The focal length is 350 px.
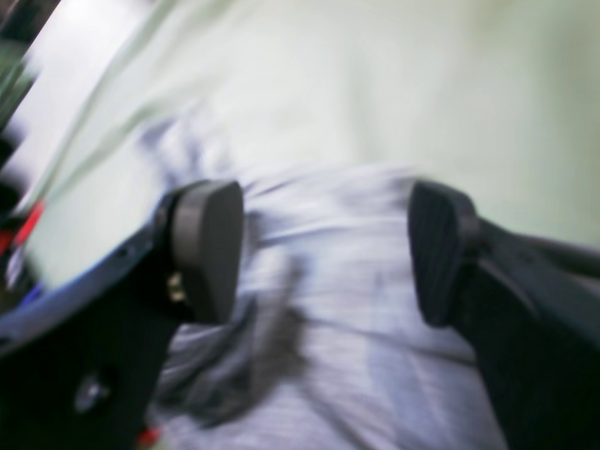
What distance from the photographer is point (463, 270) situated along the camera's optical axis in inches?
2.93

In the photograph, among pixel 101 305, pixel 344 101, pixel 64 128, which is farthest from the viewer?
pixel 64 128

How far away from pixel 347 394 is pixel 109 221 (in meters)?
0.339

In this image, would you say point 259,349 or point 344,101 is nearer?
point 259,349

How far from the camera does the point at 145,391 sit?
0.078 metres

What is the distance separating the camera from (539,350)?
57mm

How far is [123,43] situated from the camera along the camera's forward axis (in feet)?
2.033

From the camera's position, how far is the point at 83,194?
1.540 ft

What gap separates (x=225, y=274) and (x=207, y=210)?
0.020 metres

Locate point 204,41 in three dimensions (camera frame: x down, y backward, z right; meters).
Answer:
(-0.232, -0.445, -0.120)

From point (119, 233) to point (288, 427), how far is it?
0.946ft

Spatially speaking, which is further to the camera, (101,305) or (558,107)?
(558,107)

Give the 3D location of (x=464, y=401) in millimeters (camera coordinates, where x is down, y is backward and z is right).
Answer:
(73, -137, 67)

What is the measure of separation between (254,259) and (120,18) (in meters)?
0.713

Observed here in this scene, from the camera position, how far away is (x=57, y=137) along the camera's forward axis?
623 mm

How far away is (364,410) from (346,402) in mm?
10

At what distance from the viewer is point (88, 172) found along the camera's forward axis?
488 millimetres

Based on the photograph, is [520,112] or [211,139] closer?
[520,112]

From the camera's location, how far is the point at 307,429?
178 millimetres

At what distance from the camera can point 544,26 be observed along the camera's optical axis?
0.193 m

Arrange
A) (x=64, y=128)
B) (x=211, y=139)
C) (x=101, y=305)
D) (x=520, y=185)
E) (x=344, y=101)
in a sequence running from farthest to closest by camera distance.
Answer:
(x=64, y=128) > (x=211, y=139) > (x=344, y=101) > (x=520, y=185) > (x=101, y=305)

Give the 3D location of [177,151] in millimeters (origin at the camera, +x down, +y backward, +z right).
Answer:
(-79, -378, -129)

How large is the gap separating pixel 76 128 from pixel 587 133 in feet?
2.202
